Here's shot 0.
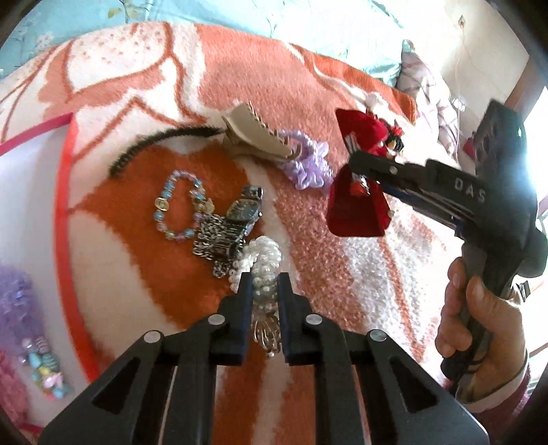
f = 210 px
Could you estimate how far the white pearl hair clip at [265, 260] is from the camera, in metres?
0.13 m.
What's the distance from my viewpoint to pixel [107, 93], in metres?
0.18 m.
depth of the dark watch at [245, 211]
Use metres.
0.18 m.
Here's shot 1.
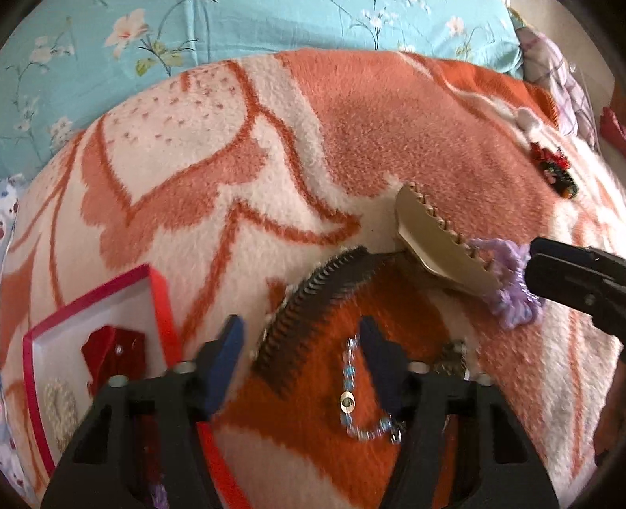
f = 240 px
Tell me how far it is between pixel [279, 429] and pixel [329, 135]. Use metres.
0.26 m.
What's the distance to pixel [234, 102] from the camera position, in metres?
0.23 m.
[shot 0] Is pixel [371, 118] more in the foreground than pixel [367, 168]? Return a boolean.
False
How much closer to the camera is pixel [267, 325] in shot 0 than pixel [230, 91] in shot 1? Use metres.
0.11 m.
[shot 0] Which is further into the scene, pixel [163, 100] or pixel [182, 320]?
Pixel [163, 100].
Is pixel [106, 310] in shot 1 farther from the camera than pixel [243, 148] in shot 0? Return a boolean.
False
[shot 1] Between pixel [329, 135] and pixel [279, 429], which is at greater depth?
Pixel [329, 135].
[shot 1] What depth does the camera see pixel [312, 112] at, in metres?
0.24 m.
